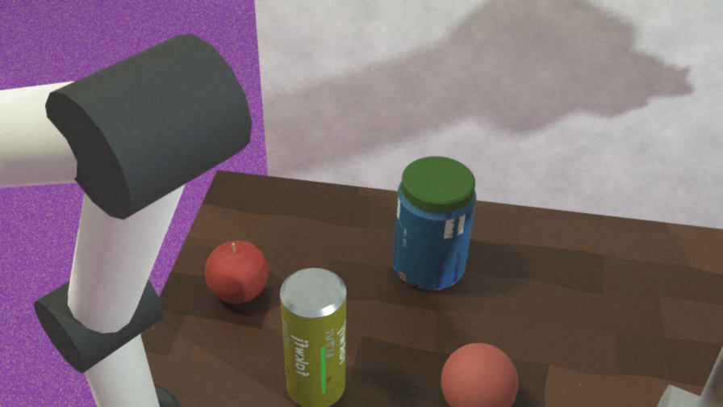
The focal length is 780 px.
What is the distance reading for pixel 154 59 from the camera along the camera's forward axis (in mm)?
326

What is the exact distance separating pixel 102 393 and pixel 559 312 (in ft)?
1.453

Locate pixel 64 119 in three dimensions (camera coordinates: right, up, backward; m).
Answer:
(-0.121, 0.035, -0.319)

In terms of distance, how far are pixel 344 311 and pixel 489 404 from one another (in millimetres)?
147

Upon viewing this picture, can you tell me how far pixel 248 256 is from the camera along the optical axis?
75.6cm

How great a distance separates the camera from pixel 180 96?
12.56 inches

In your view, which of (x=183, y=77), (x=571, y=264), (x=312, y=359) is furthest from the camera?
(x=571, y=264)

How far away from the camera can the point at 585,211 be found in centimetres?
121.4

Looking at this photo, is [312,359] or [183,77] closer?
[183,77]

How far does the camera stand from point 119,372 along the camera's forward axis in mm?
565

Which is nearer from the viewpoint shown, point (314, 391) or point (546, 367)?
point (314, 391)

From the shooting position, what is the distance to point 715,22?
0.979m

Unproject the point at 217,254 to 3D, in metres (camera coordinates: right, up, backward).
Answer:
(-0.140, -0.050, -0.758)

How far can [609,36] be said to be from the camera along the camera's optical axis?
3.324ft

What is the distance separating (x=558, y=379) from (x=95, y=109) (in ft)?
1.796

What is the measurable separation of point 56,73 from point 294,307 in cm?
191.7

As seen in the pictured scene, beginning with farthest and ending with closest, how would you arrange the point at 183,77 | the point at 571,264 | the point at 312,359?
the point at 571,264
the point at 312,359
the point at 183,77

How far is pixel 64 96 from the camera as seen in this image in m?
0.307

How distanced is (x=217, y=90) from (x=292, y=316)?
31.4 centimetres

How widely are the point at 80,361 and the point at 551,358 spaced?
1.416ft

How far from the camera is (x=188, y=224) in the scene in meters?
1.814

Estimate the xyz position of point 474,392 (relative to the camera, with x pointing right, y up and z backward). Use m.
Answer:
(0.094, -0.157, -0.648)

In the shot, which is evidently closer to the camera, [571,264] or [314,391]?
[314,391]
